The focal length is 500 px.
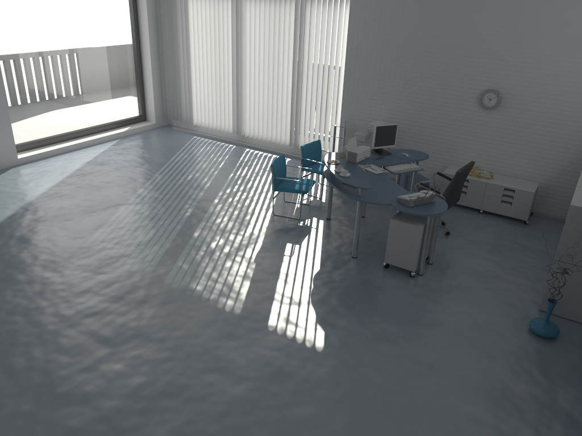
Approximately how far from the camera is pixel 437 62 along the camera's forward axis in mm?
7191

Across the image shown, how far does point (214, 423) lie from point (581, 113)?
586cm

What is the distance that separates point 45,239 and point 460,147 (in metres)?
5.74

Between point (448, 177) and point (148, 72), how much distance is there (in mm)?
6514

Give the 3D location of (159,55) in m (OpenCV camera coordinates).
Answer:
(-2.63, -3.26, 10.09)

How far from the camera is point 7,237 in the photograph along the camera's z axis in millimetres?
5942

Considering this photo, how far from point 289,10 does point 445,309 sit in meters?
5.71

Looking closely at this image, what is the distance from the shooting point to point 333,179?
597cm

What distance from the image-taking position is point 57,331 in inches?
174

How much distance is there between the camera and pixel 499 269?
225 inches

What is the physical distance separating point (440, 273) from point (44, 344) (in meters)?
3.98

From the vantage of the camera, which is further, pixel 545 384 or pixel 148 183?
pixel 148 183

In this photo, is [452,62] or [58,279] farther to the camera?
[452,62]

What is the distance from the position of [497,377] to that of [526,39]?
4533mm

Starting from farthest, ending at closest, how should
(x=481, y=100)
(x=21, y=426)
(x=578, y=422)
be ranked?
(x=481, y=100) > (x=578, y=422) > (x=21, y=426)

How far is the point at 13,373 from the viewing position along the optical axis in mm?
3942

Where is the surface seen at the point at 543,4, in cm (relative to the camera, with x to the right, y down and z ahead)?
(314, -266, 627)

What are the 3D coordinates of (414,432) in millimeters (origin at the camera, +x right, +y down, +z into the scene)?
(875, 1523, 3568)

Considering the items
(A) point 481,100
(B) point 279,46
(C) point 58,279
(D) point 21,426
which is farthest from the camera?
(B) point 279,46

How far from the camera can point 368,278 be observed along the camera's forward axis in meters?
5.43

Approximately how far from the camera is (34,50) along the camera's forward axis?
8268mm

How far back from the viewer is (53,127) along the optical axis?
890 centimetres

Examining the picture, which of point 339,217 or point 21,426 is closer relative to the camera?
point 21,426
